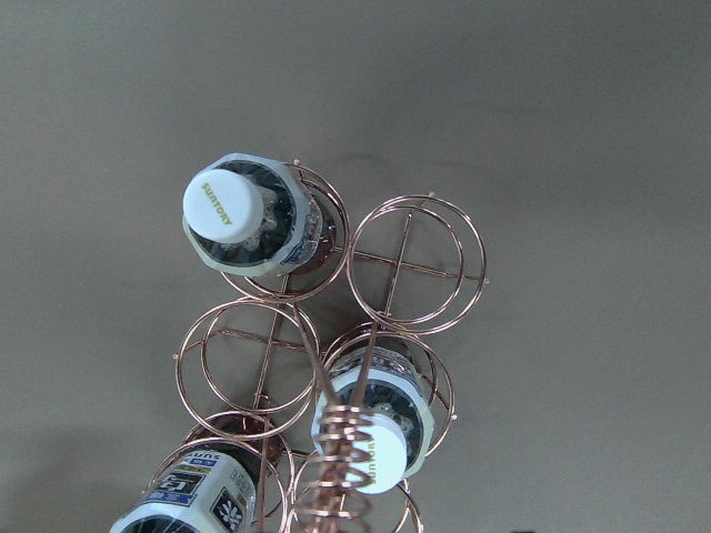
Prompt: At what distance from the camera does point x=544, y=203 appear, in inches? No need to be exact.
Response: 17 in.

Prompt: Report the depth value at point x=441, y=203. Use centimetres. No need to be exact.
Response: 43 cm.

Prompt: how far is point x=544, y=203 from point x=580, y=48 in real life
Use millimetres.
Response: 133 mm.

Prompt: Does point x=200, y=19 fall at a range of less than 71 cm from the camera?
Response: Yep.

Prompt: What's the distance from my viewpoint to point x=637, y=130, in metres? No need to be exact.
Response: 0.43 m.

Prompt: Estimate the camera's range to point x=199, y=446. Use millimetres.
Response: 390 mm.

